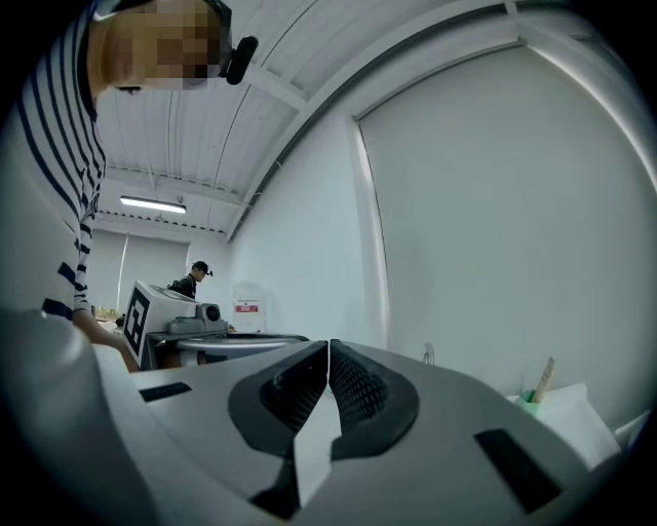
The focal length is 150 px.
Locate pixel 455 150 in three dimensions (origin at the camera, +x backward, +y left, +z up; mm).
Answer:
(-500, -579, 515)

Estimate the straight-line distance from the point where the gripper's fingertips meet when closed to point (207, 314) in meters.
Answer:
0.128

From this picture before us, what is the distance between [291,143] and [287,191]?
682 millimetres

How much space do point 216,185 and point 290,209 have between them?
1.773 meters

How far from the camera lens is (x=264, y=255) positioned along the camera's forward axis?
1.517 metres

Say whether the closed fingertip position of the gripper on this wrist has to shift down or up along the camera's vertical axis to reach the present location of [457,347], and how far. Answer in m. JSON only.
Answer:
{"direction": "down", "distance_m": 0.259}

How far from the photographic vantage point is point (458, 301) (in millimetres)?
466

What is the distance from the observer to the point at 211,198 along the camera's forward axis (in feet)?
6.457

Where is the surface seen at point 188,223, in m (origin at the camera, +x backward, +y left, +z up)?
(-2.833, 3.273, 0.919)

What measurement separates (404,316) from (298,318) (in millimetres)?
611

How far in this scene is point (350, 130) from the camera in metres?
0.875

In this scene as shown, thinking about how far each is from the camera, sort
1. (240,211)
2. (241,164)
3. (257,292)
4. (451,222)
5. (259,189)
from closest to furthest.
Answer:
1. (451,222)
2. (257,292)
3. (241,164)
4. (259,189)
5. (240,211)

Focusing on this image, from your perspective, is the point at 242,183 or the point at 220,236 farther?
the point at 220,236

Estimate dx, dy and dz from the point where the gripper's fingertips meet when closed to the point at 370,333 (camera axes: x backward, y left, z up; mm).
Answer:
(-472, -171, -228)

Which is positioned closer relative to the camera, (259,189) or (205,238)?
(259,189)

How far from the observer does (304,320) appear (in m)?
0.868

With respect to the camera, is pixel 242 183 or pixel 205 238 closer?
pixel 242 183

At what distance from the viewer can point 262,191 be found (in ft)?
6.584

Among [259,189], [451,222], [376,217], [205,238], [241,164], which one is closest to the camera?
[451,222]

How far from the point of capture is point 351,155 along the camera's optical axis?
2.548 ft

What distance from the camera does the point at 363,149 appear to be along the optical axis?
91.2 cm

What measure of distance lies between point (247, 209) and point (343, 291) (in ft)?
8.168

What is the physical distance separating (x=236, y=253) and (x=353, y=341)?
9.574ft

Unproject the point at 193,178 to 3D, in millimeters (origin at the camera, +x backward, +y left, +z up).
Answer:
(-1688, 1997, 1250)

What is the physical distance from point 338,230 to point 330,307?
1.240 feet

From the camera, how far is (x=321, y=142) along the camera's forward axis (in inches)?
40.08

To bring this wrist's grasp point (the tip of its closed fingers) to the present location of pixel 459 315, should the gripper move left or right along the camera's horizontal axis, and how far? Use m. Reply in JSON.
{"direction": "right", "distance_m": 0.483}
